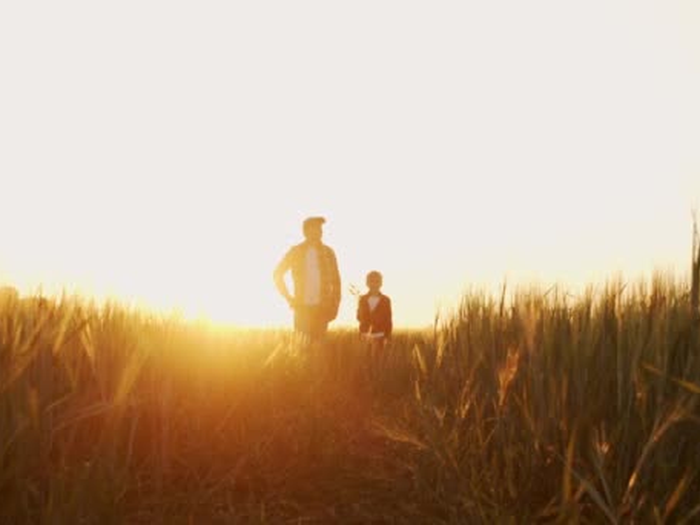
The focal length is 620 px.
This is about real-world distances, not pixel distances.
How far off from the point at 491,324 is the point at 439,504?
1.05 m

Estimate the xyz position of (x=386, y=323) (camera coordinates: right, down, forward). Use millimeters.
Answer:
(504, 854, 8695)

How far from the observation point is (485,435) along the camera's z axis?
2740 millimetres

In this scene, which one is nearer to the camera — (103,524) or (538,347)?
(103,524)

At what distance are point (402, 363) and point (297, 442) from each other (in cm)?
334

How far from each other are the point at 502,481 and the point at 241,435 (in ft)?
4.47

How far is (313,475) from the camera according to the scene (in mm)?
2830

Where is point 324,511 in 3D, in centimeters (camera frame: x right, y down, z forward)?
(-10, 98, 242)

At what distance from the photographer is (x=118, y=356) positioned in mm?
2599

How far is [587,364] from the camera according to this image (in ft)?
6.74

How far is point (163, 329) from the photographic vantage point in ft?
10.5

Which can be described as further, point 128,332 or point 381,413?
point 381,413

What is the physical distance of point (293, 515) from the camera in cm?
238

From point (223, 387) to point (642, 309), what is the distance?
6.99 ft

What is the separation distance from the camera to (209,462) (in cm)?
263

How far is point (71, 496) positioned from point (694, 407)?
1657 mm

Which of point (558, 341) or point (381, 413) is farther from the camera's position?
point (381, 413)

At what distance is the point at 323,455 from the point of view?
2.98 m

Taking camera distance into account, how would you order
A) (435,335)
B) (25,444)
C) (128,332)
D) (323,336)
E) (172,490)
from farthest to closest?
(323,336)
(435,335)
(128,332)
(172,490)
(25,444)

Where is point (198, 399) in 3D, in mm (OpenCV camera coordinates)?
(-744, 676, 3017)

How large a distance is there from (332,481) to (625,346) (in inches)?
56.4

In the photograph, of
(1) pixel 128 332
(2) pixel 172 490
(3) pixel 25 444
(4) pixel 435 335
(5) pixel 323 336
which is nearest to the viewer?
(3) pixel 25 444

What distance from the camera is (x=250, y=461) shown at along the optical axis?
2.70 m
